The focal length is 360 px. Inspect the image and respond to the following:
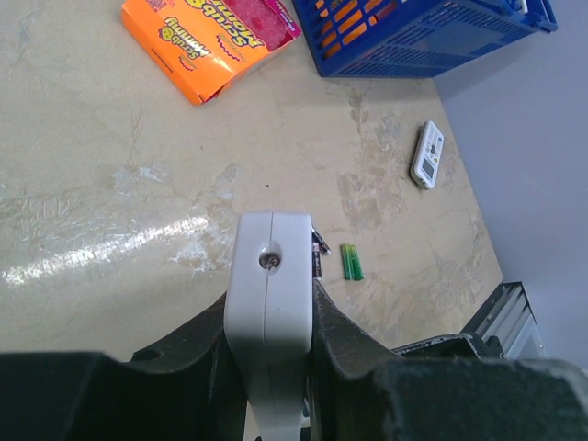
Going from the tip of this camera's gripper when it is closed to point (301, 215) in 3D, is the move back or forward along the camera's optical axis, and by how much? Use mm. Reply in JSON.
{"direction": "back", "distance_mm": 55}

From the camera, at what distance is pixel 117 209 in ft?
0.929

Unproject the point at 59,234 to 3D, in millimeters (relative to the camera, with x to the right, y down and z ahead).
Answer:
(-173, 8, 254)

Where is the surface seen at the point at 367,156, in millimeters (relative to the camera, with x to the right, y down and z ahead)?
(96, -95, 513)

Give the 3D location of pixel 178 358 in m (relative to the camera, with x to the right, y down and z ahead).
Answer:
(-0.023, 0.025, 0.066)

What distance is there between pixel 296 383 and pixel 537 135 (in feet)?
2.433

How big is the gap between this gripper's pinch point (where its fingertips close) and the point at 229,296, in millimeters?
65

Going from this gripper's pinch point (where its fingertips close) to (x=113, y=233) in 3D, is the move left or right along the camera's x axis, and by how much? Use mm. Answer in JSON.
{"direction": "left", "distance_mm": 137}

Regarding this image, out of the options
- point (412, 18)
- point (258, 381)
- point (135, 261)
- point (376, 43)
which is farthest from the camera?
point (376, 43)

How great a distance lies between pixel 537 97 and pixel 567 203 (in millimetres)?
202

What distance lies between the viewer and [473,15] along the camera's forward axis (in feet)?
1.324

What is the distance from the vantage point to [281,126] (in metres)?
0.419

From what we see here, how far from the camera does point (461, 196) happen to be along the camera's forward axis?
0.686m

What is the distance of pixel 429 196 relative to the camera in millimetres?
603

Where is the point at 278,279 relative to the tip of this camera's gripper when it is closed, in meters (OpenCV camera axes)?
(0.003, -0.011, -0.064)

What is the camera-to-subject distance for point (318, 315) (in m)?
0.097

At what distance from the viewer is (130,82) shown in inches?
12.32

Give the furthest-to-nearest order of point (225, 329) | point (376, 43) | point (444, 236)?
point (444, 236) > point (376, 43) > point (225, 329)

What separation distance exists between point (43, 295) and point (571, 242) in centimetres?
81.0

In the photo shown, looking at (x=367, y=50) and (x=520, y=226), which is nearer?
(x=367, y=50)

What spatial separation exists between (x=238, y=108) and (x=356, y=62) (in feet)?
0.596

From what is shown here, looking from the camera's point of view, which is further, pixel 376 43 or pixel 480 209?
pixel 480 209

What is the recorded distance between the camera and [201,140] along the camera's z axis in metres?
0.347

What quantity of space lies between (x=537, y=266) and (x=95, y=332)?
2.578 ft

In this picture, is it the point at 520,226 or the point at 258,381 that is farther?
the point at 520,226

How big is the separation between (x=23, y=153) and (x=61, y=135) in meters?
0.029

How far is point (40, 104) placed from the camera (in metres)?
0.264
